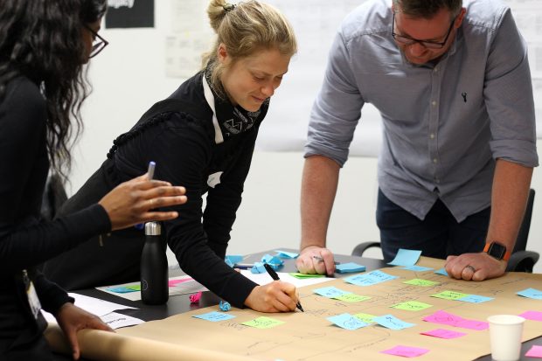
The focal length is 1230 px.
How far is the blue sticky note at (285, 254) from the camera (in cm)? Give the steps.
Endpoints: (275, 251), (298, 255)
True size ≈ 7.6 cm
Apparent size = sqrt((298 - 275)^2 + (255 - 251)^2) = 23 px
Distance = focal length * true size / apparent size = 1230 * 7.6 / 23 = 406.4 cm
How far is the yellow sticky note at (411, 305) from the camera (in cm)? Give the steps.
Endpoints: (394, 304), (431, 306)
True size ≈ 10.1 cm
Apparent size = sqrt((431 - 394)^2 + (306 - 304)^2) = 37 px
Distance = focal length * true size / apparent size = 1230 * 10.1 / 37 = 335.8 cm
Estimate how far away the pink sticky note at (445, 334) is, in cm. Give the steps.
Endpoints: (420, 333), (465, 334)
True size ≈ 11.1 cm
Apparent size = sqrt((465 - 420)^2 + (334 - 333)^2) = 45 px
Distance = focal length * true size / apparent size = 1230 * 11.1 / 45 = 303.4 cm
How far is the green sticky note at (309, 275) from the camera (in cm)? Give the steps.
Endpoints: (289, 274), (325, 277)
True size ≈ 10.9 cm
Apparent size = sqrt((325 - 289)^2 + (277 - 274)^2) = 36 px
Distance = focal length * true size / apparent size = 1230 * 10.9 / 36 = 372.4 cm
